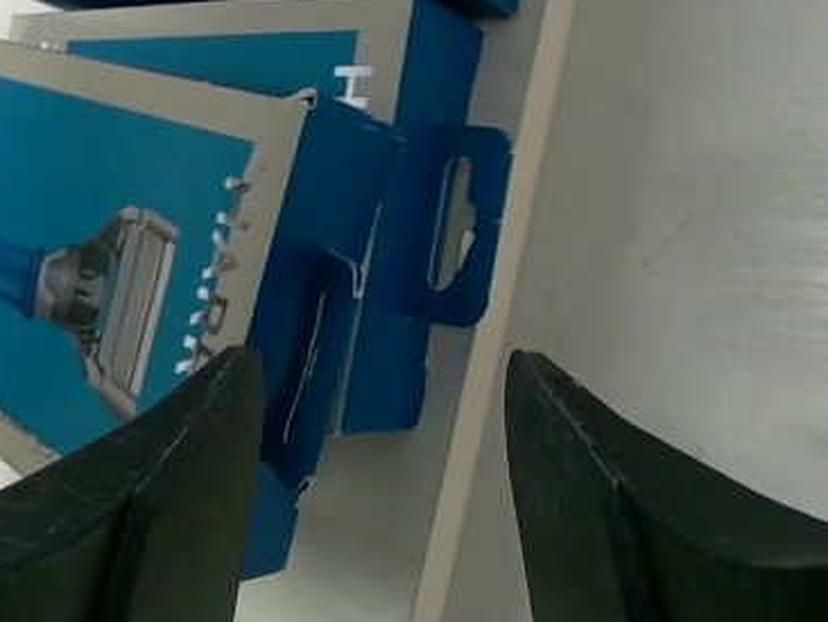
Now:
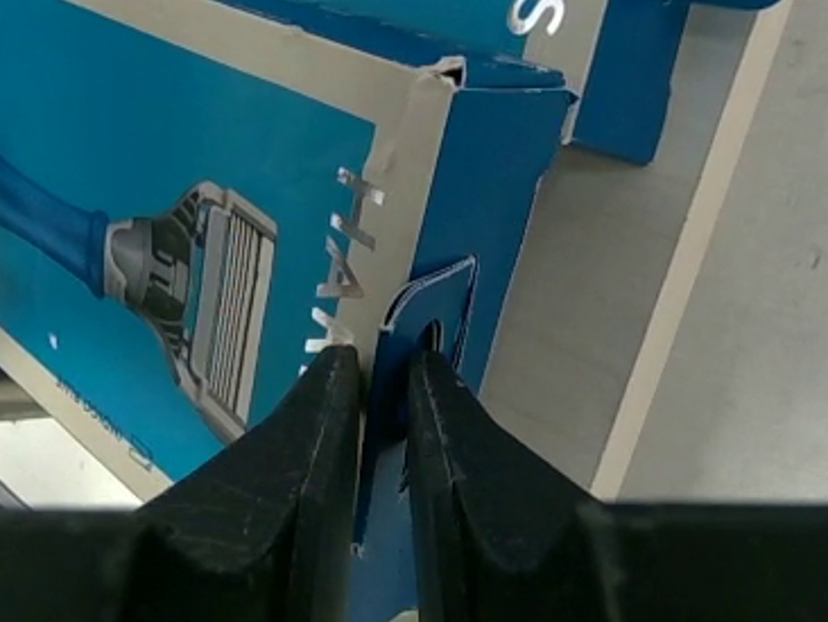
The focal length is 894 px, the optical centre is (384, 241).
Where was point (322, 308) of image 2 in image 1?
moved
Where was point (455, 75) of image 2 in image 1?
moved
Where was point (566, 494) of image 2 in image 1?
on the gripper
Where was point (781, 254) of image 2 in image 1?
hidden
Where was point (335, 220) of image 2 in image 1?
moved
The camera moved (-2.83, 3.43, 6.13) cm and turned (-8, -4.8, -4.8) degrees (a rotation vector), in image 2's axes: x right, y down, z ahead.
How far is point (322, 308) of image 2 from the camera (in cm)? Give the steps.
Match in image 1: it moved, so can't triangulate
Depth by eye ≈ 15.3 cm
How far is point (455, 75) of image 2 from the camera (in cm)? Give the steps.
Match in image 1: it moved, so can't triangulate
Depth by eye ≈ 13.8 cm
